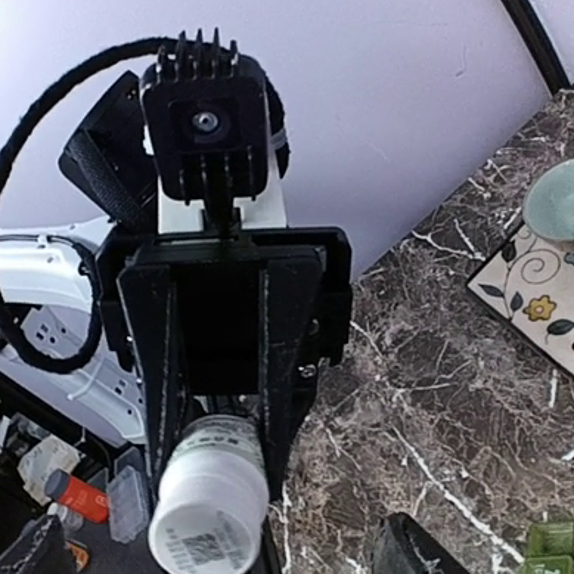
what's the side-to-side gap from the fingers to the white bottle at (x=204, y=536)
Give it in metres.
=> 0.005m left.
How far forward of the tool tip is the white bottle at (x=204, y=536), along the tool axis? Give it in metres.
=> ~0.008m.
